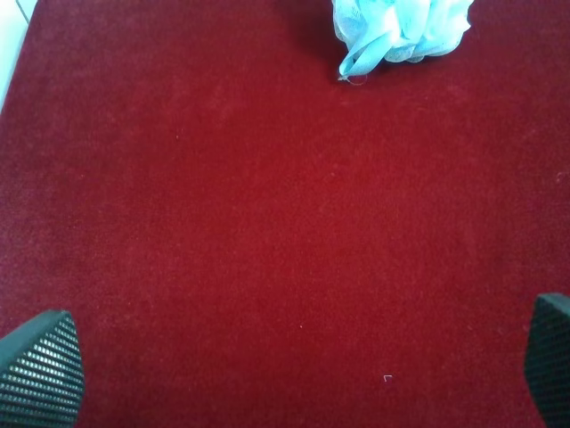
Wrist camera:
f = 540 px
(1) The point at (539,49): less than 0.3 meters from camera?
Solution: no
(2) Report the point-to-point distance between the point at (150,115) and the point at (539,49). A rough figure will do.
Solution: I'd say 0.36 meters.
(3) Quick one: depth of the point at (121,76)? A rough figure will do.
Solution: 0.52 meters or so.
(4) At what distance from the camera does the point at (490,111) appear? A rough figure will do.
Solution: Looks like 0.47 meters.
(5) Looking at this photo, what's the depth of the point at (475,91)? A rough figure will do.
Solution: Depth: 0.48 meters.
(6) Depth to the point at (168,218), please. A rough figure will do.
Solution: That's 0.43 meters.
